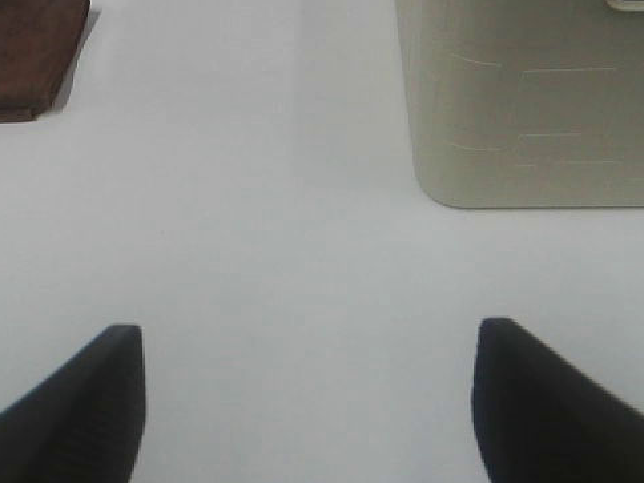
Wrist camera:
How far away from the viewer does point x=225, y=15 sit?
about 59.4 centimetres
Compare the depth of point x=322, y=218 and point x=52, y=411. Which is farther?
point x=322, y=218
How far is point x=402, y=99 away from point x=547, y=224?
about 15.3 centimetres
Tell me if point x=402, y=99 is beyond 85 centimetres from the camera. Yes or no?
no
